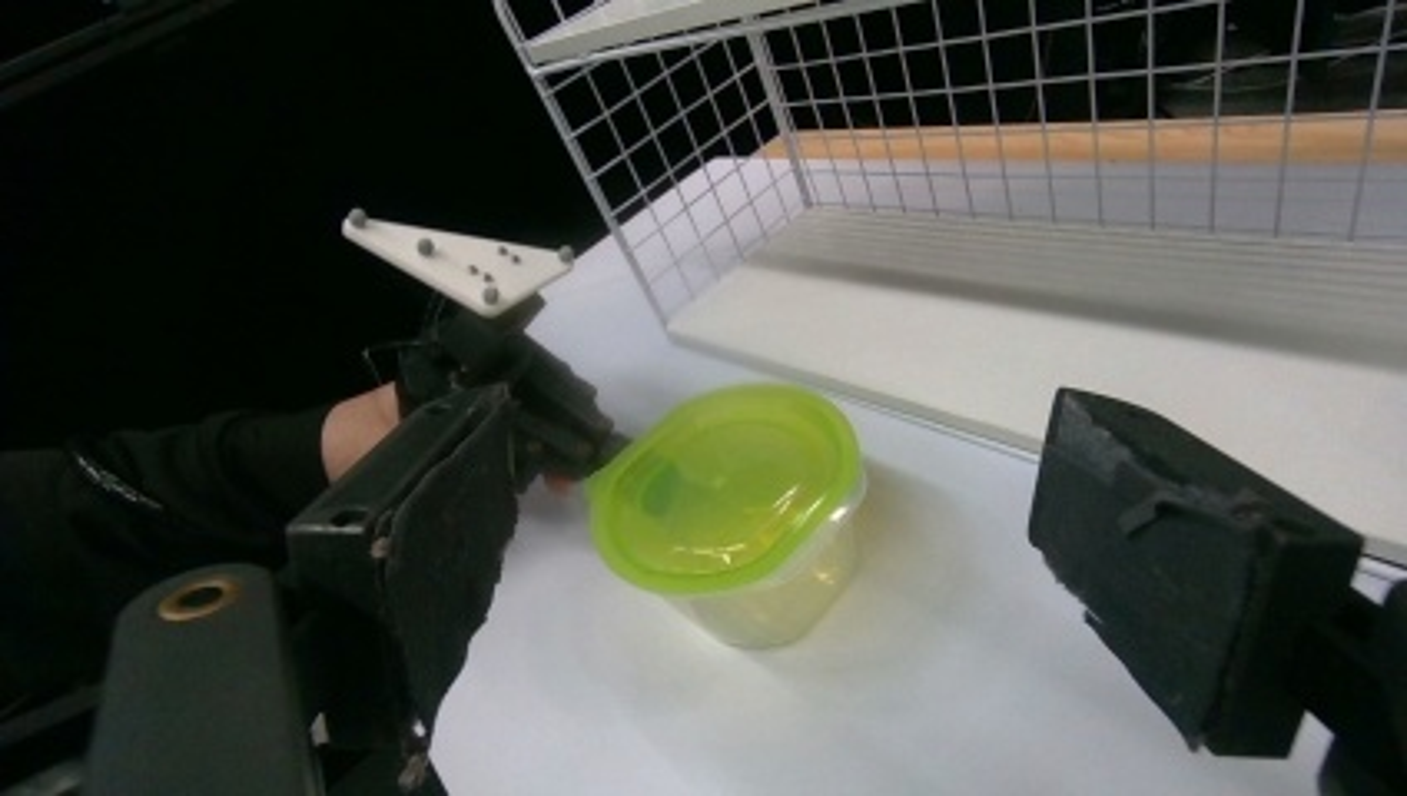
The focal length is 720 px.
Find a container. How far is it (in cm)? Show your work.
Location: (731, 482)
Endpoints: (642, 438), (851, 567)
Apparent span = sqrt((851 - 642)**2 + (567 - 438)**2) = 246 px
Actual span ~ 9.9 cm
Depth = focal length * actual span / apparent span = 720 * 9.9 / 246 = 29.0 cm
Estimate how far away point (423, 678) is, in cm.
6.9
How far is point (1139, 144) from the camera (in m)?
0.440
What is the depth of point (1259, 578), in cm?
6.1
